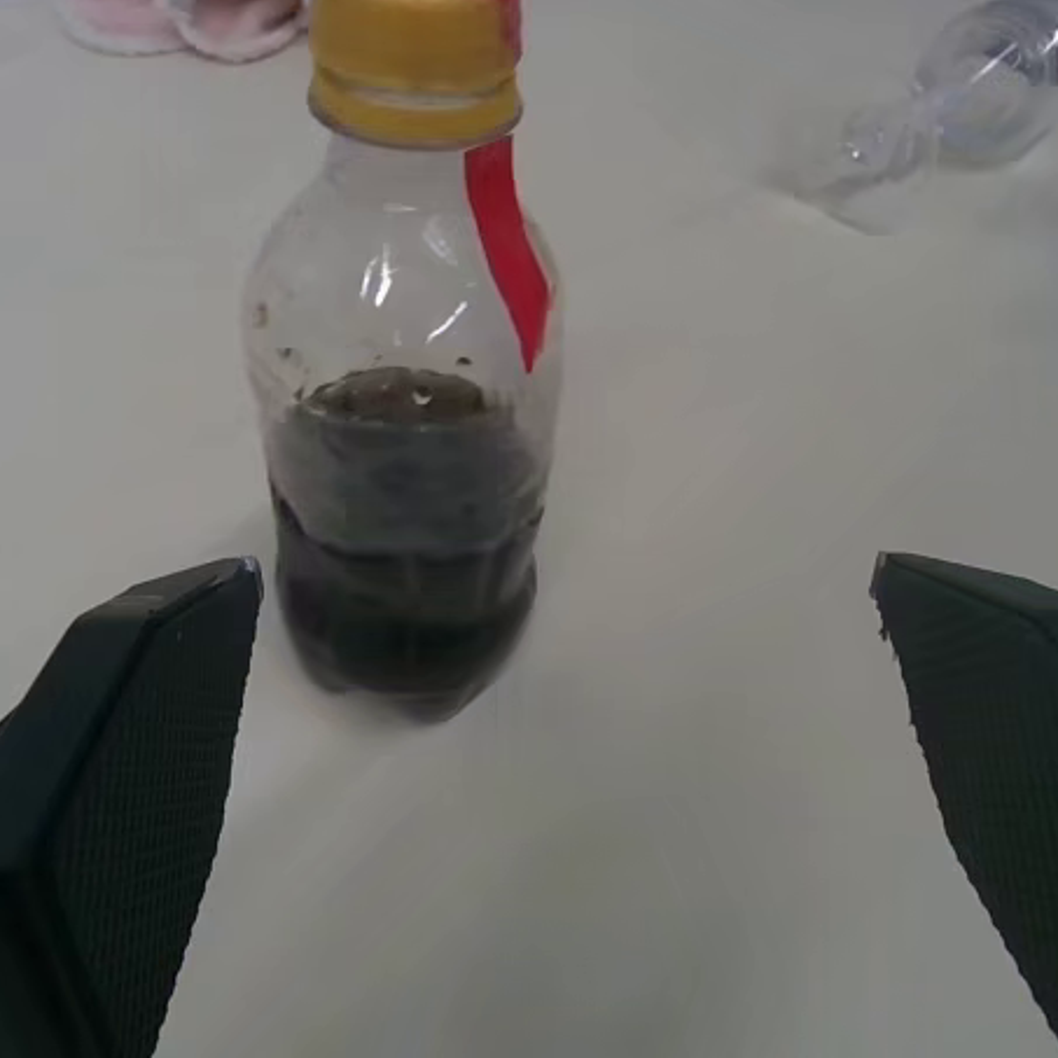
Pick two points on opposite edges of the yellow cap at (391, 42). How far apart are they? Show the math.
Physical size ≈ 3.1 cm
Edge pixels: (311, 42), (517, 42)
Size in the image = 517 − 311 = 206 px
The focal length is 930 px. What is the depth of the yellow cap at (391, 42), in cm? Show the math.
Distance = focal length × physical size / size in the image = 930 × 3.1 / 206 = 14.0 cm
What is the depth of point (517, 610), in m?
0.222
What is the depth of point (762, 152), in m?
0.441
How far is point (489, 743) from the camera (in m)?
0.221
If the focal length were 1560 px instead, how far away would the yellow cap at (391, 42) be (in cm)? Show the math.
Distance = focal length × physical size / size in the image = 1560 × 3.1 / 206 = 23.5 cm
